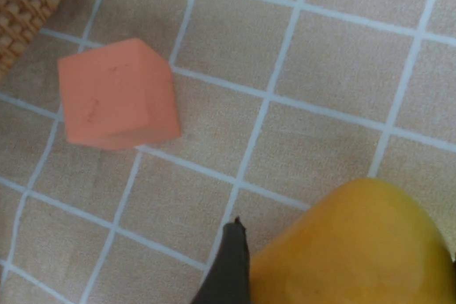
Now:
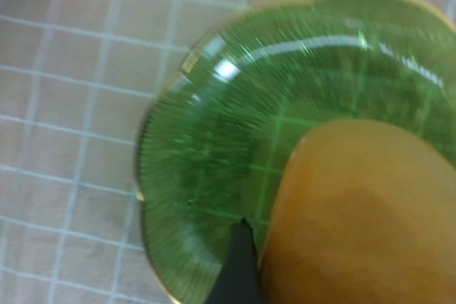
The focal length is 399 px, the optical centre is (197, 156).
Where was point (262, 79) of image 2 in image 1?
out of view
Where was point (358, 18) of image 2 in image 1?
out of view
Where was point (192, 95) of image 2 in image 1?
out of view
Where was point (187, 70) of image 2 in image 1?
out of view
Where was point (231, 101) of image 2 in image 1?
out of view
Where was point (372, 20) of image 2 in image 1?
out of view
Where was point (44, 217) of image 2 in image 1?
out of view
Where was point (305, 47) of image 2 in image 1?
out of view
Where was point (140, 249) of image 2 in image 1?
out of view
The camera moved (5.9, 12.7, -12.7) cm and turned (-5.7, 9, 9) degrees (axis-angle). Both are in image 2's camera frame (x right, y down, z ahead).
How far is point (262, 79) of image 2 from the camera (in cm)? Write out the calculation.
Match in image 1: out of view, so can't triangulate
Estimated depth ≈ 28.3 cm
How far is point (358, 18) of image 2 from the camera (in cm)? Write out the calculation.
Match in image 1: out of view, so can't triangulate
Estimated depth ≈ 25.1 cm
